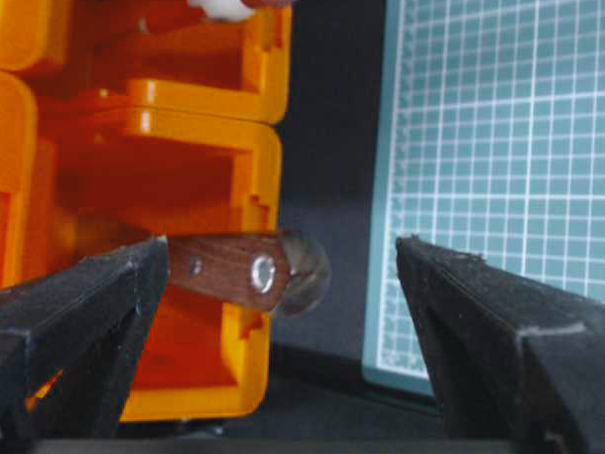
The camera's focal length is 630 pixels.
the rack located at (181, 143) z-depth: 22 centimeters
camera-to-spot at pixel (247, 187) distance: 23 centimeters
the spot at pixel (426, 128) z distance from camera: 36 centimeters
